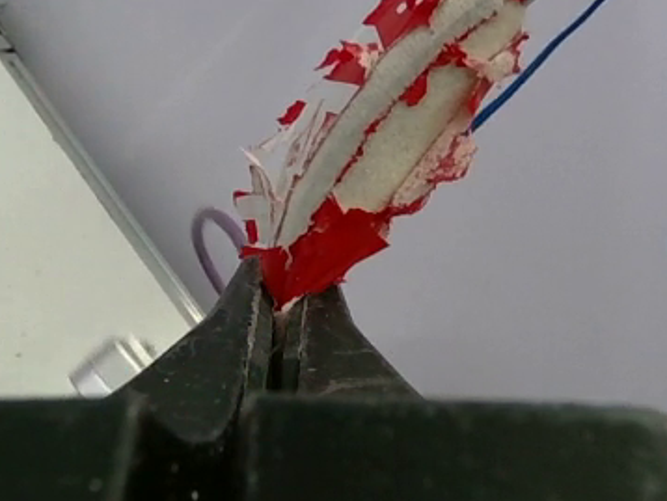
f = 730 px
Q: Which is the more distant of the spot at pixel (477,53) and the spot at pixel (155,230)?
A: the spot at pixel (155,230)
Q: Of the spot at pixel (379,118) and the spot at pixel (492,393), is the latter farther from the camera? Return a boolean.
A: true
Q: which is nearer, the spot at pixel (144,13) or the spot at pixel (276,434)
A: the spot at pixel (276,434)
Q: How far does the spot at pixel (276,434) sit from the spot at pixel (477,53)? Say it as you would aloud.
A: eighty-three millimetres
Q: How far from the camera would you say the spot at pixel (30,228) is? Say it as you would aloud.
A: seven hundred ten millimetres
Q: I'd like to know the distance between the spot at pixel (492,393) and the spot at pixel (155,230). Say it as you would aloud.
A: four hundred twenty-three millimetres
Q: Any idea how far the spot at pixel (144,13) is from the spot at pixel (379,118)? Say it as you would aloud.
A: seven hundred fifty-five millimetres
